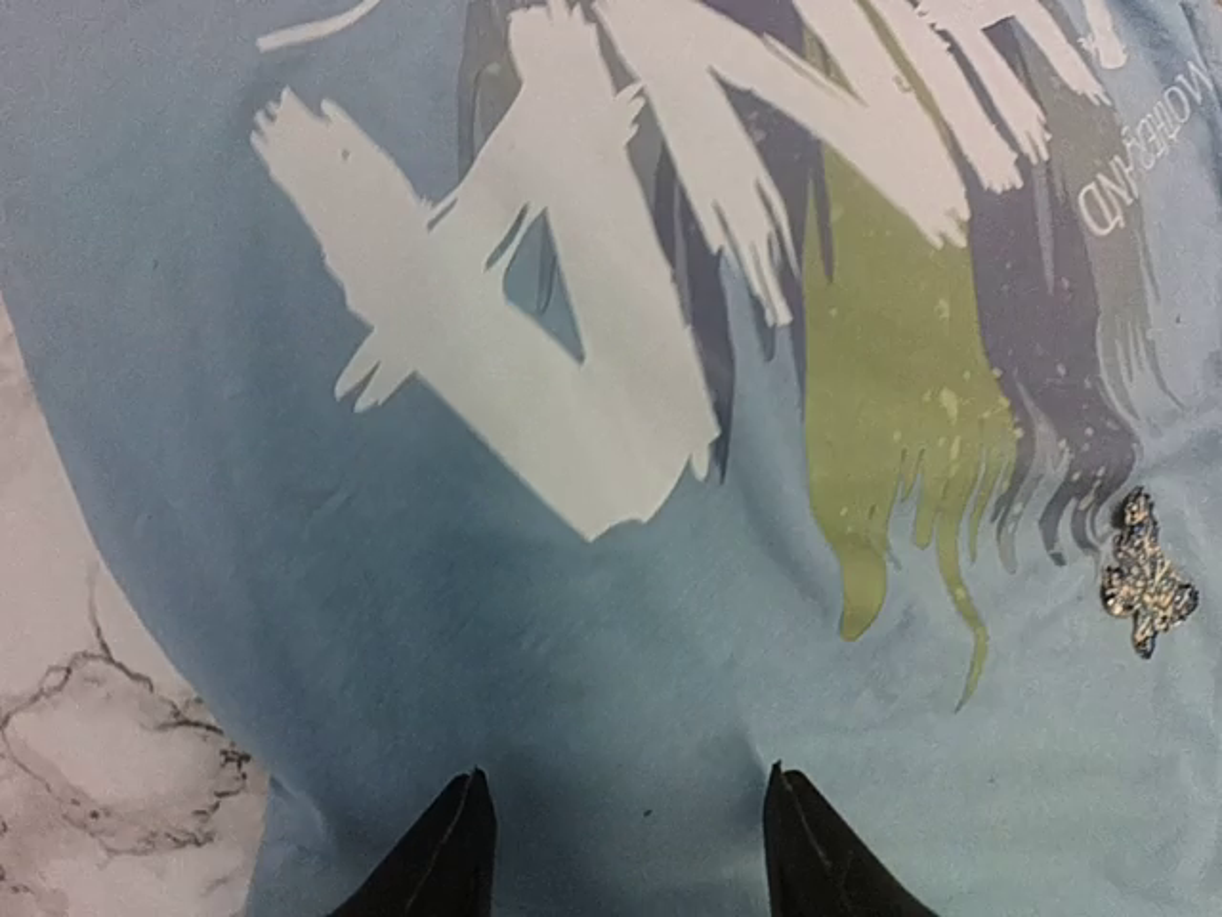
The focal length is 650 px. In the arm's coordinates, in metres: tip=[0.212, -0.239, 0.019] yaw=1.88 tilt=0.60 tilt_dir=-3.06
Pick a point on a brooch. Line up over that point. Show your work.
Brooch: at (1142, 591)
Spot straight below the gripper: (623, 794)
Error right in the picture: about 0.128 m
Error up in the picture: about 0.025 m
Picture right, in the arm's axes = (cos(yaw), sin(yaw)) = (cos(1.88), sin(1.88)) = (-0.304, 0.953)
Picture up, in the arm's axes = (-sin(yaw), cos(yaw)) = (-0.953, -0.304)
Move = error right * picture right + error up * picture up = 0.128 * (-0.304, 0.953) + 0.025 * (-0.953, -0.304) = (-0.063, 0.114) m
Target = tip + move = (0.212, -0.239) + (-0.063, 0.114) = (0.149, -0.125) m
Distance to move = sqrt((-0.063)^2 + 0.114^2) = 0.130 m
Lined up already (within 0.02 m)? 0.130 >= 0.02, so no
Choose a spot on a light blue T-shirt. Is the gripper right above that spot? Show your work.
Light blue T-shirt: at (524, 371)
Spot straight below the gripper: (623, 794)
Error right in the picture: about -0.016 m
Error up in the picture: about 0.072 m
Picture right, in the arm's axes = (cos(yaw), sin(yaw)) = (cos(1.88), sin(1.88)) = (-0.304, 0.953)
Picture up, in the arm's axes = (-sin(yaw), cos(yaw)) = (-0.953, -0.304)
Move = error right * picture right + error up * picture up = -0.016 * (-0.304, 0.953) + 0.072 * (-0.953, -0.304) = (-0.064, -0.037) m
Target = tip + move = (0.212, -0.239) + (-0.064, -0.037) = (0.148, -0.276) m
Distance to move = sqrt((-0.064)^2 + (-0.037)^2) = 0.074 m
Lined up (within 0.02 m)? 0.074 >= 0.02, so no
